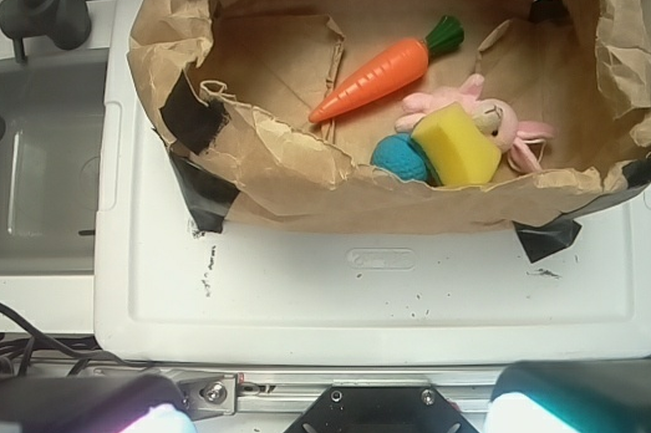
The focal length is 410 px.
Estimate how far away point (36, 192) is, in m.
0.311
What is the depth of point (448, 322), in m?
0.277
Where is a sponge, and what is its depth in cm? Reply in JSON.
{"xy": [463, 156], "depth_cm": 24.1}
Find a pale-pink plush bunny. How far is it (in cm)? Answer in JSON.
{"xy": [494, 116], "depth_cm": 25.1}
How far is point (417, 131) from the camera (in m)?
0.245
